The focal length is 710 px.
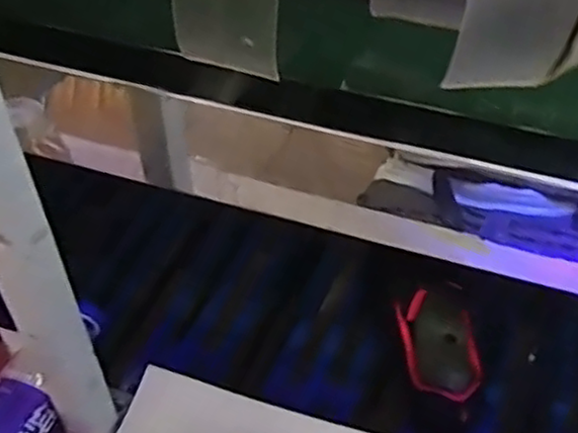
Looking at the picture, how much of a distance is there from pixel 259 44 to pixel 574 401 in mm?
578

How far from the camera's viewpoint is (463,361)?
629 mm

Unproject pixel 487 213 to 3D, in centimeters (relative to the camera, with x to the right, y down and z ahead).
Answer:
(26.3, -0.3, 91.2)

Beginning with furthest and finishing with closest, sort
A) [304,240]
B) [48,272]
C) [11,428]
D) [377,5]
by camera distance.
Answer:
[304,240], [11,428], [48,272], [377,5]

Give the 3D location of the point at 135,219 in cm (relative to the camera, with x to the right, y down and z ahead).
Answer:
(-19.2, 0.3, 91.8)

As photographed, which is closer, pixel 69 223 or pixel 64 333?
pixel 64 333

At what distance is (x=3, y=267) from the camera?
0.452 m

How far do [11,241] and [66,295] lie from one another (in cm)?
7.0

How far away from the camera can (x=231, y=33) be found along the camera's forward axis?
29.2 centimetres

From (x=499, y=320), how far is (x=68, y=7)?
524 millimetres

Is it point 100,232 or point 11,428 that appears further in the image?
point 100,232

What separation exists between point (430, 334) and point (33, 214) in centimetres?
37.7

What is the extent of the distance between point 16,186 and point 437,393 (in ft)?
1.332

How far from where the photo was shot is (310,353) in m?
0.759

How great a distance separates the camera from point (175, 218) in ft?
3.140

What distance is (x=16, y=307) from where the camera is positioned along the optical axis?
0.484 meters

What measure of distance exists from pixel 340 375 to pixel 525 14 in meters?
0.513

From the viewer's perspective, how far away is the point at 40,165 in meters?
0.848

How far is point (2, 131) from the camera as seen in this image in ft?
1.314

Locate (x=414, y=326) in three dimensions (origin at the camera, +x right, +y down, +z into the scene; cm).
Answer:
(12.3, 10.6, 67.7)

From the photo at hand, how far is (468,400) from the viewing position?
62.6 centimetres

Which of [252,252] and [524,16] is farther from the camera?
[252,252]

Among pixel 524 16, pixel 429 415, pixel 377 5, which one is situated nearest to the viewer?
pixel 524 16
